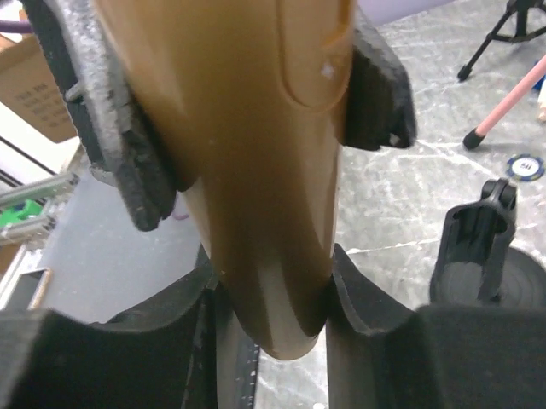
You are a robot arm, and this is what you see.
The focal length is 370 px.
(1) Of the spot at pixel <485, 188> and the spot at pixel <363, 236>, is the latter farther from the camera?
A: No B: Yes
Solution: B
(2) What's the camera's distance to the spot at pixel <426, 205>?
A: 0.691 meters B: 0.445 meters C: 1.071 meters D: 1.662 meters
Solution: B
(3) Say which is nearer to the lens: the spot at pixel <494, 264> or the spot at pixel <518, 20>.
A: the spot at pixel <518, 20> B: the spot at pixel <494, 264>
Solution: B
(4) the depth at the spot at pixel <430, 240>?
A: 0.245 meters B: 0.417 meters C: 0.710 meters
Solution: B
